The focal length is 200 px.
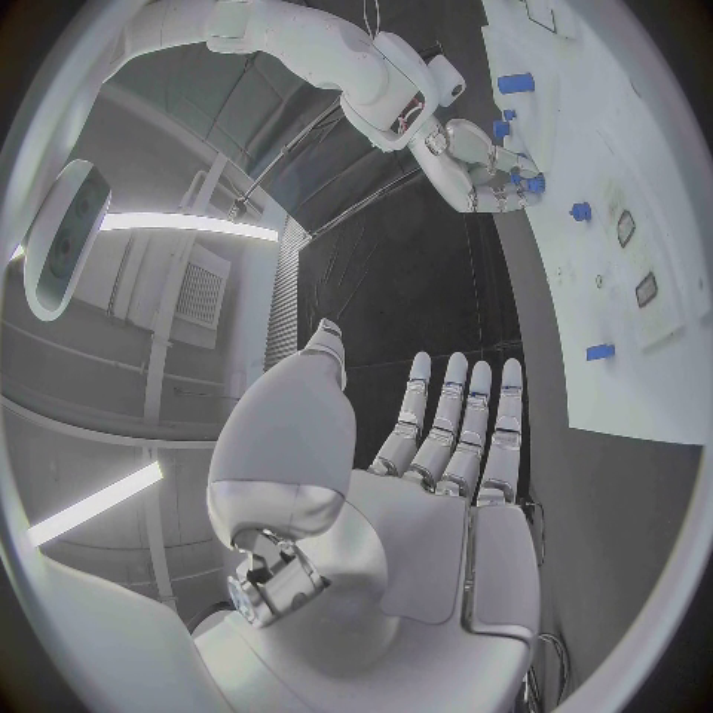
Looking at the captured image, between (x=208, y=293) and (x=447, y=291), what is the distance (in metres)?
2.507

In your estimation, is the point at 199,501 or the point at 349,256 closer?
the point at 349,256

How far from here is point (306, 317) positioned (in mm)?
1449

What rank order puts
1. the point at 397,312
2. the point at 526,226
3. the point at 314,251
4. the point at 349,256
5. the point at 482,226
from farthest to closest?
the point at 314,251, the point at 349,256, the point at 397,312, the point at 482,226, the point at 526,226

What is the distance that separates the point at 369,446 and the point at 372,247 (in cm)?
88.2

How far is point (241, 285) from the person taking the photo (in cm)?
206.1

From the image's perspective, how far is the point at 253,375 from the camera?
1.983 meters

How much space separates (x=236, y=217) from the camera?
76.9 cm

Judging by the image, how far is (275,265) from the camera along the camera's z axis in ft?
6.442

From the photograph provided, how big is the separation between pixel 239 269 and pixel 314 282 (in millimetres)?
1336

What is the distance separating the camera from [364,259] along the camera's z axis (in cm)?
111.4

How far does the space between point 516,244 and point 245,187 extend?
9.661 ft

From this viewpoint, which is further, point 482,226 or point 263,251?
point 263,251

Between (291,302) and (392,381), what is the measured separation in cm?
114.5

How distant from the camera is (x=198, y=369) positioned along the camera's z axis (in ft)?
6.559

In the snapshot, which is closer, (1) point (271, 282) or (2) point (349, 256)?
(2) point (349, 256)

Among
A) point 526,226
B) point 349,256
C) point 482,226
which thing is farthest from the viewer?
point 349,256

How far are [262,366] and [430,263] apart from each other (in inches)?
69.79

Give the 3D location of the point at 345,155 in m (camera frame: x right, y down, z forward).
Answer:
(-0.075, -0.949, 0.940)

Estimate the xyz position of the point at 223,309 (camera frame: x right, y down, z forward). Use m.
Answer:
(-1.638, -0.483, 2.104)

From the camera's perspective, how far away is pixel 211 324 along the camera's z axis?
2039 millimetres

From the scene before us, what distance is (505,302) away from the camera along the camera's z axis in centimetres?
64.1

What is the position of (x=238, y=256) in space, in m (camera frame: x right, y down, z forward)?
(-1.457, -1.004, 2.076)
